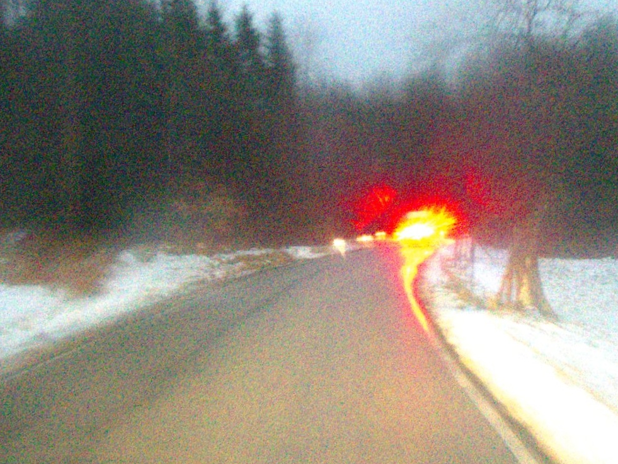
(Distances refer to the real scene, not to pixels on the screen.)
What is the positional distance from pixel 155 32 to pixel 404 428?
221 feet

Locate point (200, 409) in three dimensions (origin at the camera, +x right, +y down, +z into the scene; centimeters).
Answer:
(-96, 149, 899)

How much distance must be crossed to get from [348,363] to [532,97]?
11301mm

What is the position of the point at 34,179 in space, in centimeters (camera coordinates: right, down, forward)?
(-1454, -267, 5418)

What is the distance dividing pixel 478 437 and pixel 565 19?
56.1 ft

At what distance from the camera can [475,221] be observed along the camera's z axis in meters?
24.5

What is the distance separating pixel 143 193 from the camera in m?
69.3

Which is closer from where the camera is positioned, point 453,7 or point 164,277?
point 453,7

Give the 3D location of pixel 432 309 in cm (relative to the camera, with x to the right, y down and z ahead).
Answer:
(254, 152, 2083)

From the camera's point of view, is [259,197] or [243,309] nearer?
[243,309]

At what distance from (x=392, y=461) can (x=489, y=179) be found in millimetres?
19177

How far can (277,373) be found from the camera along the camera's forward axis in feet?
36.6

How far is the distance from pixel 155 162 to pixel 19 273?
37.2 metres

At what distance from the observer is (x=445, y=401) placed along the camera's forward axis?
9288mm

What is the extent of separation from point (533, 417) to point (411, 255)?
6510cm

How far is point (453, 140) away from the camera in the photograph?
83.1 ft

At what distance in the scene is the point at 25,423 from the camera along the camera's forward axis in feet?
29.1

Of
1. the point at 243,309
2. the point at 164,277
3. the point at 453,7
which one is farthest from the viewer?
the point at 164,277

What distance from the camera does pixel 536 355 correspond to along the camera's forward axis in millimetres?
12583

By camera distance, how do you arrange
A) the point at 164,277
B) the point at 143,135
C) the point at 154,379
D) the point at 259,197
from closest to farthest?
the point at 154,379 < the point at 164,277 < the point at 143,135 < the point at 259,197

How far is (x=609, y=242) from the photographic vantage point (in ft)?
213

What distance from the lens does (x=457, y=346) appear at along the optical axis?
14.6 metres

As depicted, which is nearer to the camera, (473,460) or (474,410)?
(473,460)
